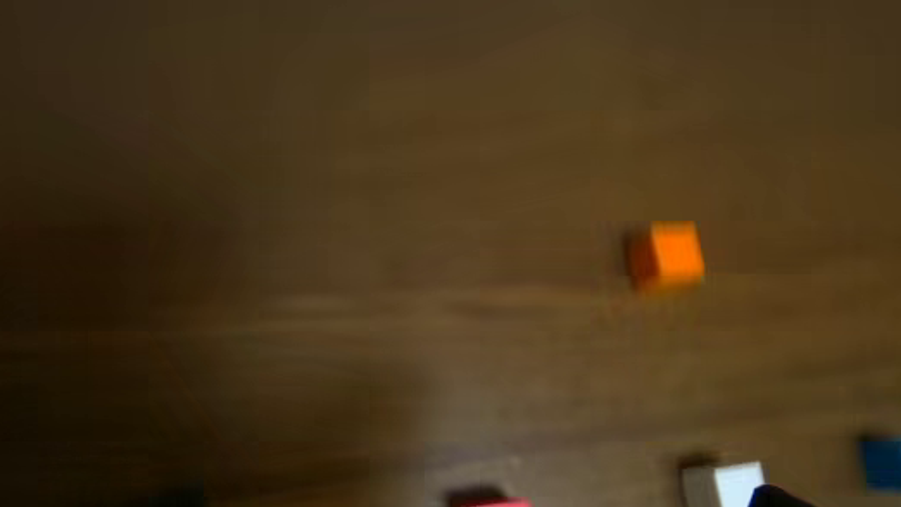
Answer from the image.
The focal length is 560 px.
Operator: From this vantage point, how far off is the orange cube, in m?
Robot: 0.290 m, roughly.
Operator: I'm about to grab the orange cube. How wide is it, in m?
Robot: The orange cube: about 0.037 m.
